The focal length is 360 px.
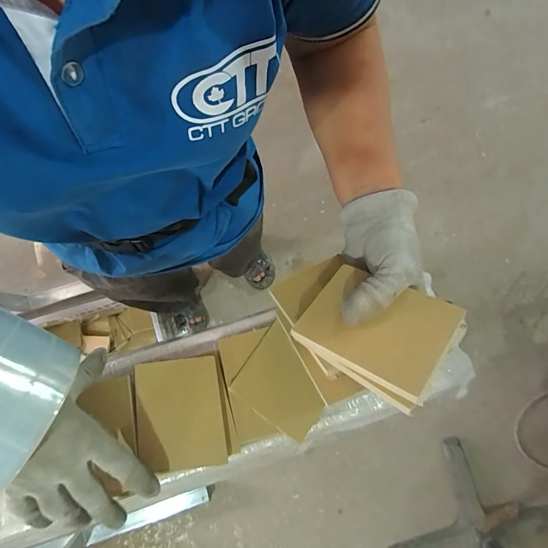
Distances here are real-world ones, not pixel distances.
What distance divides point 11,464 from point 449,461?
4.263ft

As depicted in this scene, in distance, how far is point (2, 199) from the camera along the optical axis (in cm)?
21.3

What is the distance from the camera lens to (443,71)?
152.7 cm

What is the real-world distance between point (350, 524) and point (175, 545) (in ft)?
1.762

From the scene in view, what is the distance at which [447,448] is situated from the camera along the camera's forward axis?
1221 millimetres

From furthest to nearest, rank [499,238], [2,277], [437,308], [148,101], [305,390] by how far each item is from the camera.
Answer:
[499,238]
[2,277]
[305,390]
[437,308]
[148,101]

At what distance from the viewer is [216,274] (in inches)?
50.85

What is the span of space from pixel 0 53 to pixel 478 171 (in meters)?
1.597

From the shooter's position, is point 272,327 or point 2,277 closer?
point 272,327

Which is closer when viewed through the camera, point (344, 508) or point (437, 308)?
point (437, 308)

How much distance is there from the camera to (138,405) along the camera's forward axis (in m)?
0.341

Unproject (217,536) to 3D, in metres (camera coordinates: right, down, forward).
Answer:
(-0.178, 0.801, 1.135)

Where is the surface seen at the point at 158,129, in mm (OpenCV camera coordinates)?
(-76, -95, 231)

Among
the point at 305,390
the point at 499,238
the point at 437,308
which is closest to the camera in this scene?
the point at 437,308

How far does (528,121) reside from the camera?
1.451m

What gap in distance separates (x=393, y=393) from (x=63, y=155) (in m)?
0.260

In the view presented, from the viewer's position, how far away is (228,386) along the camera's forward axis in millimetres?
360

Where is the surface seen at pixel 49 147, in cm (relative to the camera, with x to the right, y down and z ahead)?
(-13.4, -7.6, 20.4)

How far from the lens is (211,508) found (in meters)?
1.150

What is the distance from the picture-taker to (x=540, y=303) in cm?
137.5

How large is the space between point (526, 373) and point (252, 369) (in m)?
1.314

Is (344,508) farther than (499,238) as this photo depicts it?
No

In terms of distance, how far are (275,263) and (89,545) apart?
39.84 inches
